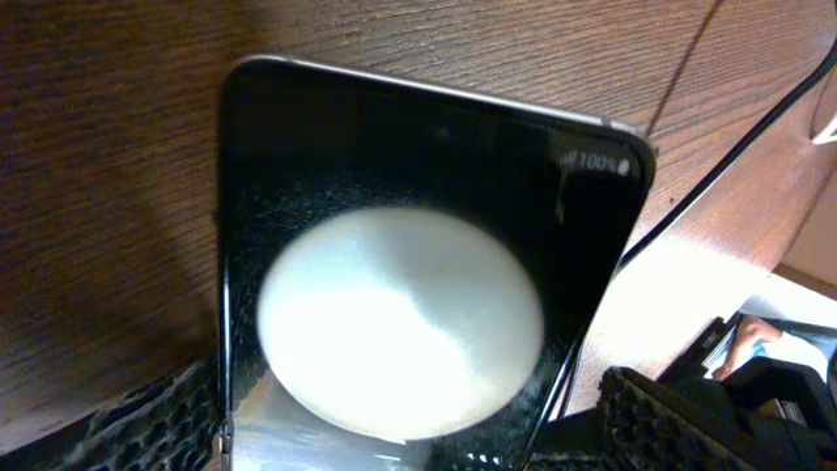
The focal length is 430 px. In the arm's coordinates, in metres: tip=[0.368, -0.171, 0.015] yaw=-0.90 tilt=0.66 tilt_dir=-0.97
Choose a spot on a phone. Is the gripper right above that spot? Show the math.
Phone: at (347, 141)
Where the gripper would land: (343, 313)
Offset right in the image ≈ -0.006 m
Offset up in the image ≈ 0.055 m
Image right, in the arm's axes = (cos(yaw), sin(yaw)) = (cos(-0.90), sin(-0.90)) = (0.622, -0.783)
Image up, in the arm's axes = (-sin(yaw), cos(yaw)) = (0.783, 0.622)
Move = offset right · image right + offset up · image up = -0.006 · (0.622, -0.783) + 0.055 · (0.783, 0.622) = (0.039, 0.039) m
Goal = tip + move = (0.368, -0.171) + (0.039, 0.039) = (0.407, -0.132) m
Distance to move = √(0.039² + 0.039²) = 0.055 m
Lined up (within 0.02 m)? 0.055 ≥ 0.02, so no
